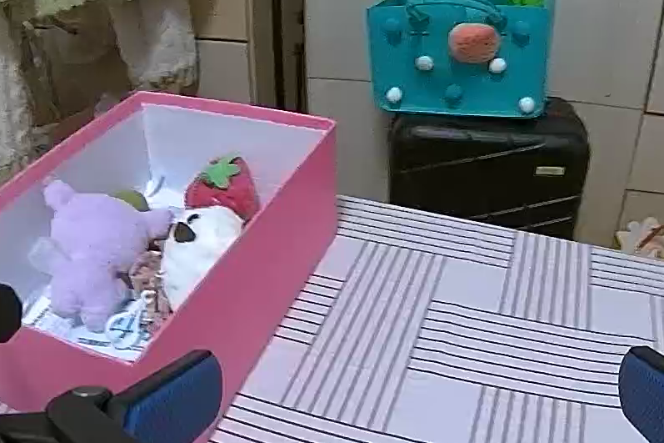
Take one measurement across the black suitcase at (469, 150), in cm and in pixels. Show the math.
True size: about 33.8 cm
Endpoints: (390, 135), (585, 173)
Apparent size = sqrt((585 - 390)^2 + (173 - 135)^2) = 199 px
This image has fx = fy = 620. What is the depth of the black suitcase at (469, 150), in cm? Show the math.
Distance from the camera = focal length * true size / apparent size = 620 * 33.8 / 199 = 105.3 cm
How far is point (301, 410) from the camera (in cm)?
37.4
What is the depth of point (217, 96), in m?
1.396
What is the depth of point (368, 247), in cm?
52.5
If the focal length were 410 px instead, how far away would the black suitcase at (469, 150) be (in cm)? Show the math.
Distance from the camera = focal length * true size / apparent size = 410 * 33.8 / 199 = 69.6 cm
